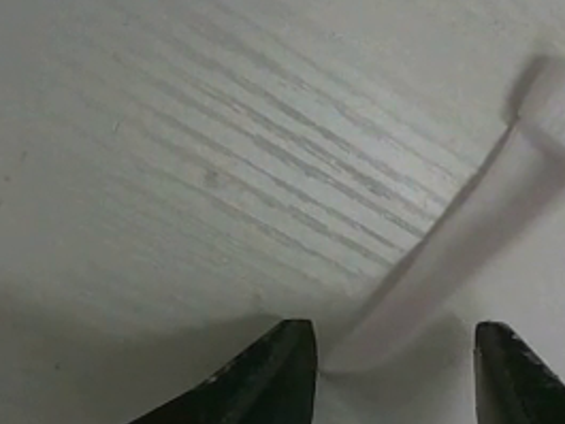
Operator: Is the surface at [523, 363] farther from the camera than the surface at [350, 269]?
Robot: no
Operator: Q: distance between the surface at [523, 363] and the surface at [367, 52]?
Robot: 68 millimetres
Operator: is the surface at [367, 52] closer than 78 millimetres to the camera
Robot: no
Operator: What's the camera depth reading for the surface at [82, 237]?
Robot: 140 millimetres
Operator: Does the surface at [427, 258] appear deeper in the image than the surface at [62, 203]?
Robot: yes
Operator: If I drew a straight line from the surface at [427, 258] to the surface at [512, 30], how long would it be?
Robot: 49 millimetres
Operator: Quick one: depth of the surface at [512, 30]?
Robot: 165 millimetres
